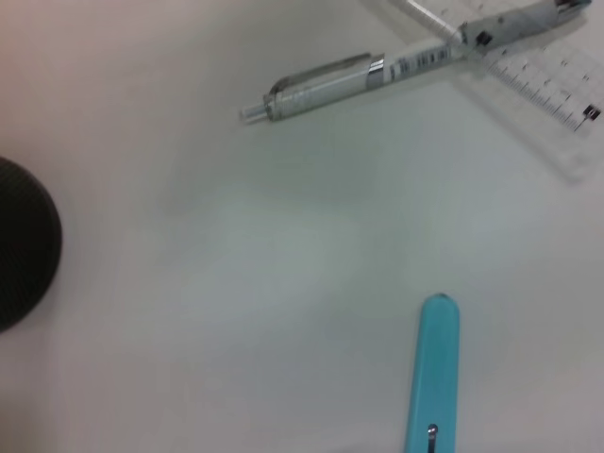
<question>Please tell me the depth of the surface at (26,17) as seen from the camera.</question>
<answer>26.6 centimetres.</answer>
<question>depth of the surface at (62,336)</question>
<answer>24.4 centimetres.</answer>
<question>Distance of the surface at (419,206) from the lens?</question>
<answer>23.8 centimetres.</answer>
